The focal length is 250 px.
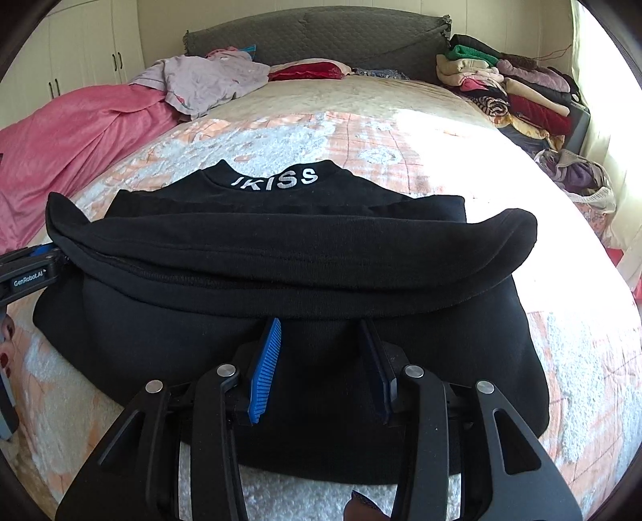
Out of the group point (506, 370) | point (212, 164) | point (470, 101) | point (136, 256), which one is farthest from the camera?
point (470, 101)

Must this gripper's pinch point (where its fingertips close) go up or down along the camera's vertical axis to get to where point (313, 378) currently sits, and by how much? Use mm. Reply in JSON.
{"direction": "down", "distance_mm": 19}

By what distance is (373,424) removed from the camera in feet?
0.313

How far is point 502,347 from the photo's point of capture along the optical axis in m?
0.101

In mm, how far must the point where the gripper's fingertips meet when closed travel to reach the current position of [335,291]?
24

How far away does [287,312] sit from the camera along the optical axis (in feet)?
0.397

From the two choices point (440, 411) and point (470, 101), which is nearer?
point (440, 411)

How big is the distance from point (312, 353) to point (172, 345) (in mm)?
77

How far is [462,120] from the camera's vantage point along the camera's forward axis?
0.526 m

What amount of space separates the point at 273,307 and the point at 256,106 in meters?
0.719

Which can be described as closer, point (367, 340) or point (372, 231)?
point (367, 340)

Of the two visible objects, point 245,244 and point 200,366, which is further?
point 245,244

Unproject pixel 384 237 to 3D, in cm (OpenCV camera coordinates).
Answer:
(3.5, -1.3, 12.7)

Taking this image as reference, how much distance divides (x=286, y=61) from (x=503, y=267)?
1.992 m

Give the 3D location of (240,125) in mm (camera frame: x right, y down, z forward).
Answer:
(-175, -308, 469)

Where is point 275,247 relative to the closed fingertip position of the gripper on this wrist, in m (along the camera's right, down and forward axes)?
(-0.024, -0.045, 0.000)

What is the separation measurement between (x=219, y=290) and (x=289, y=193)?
0.132 metres

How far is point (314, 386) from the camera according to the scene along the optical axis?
107 mm

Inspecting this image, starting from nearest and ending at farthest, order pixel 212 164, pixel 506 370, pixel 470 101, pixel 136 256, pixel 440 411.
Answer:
1. pixel 440 411
2. pixel 506 370
3. pixel 136 256
4. pixel 212 164
5. pixel 470 101

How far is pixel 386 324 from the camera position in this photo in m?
0.119

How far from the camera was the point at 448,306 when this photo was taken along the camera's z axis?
0.381ft

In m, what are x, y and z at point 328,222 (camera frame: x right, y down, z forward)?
(0.005, -0.022, 0.133)

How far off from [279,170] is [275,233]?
0.190 metres

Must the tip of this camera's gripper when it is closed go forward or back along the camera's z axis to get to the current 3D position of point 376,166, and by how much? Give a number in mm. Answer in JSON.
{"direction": "forward", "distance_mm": 165}

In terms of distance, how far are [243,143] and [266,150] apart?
68 mm

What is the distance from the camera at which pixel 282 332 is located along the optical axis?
12.0cm

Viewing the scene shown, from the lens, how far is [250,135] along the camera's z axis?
1.295 feet
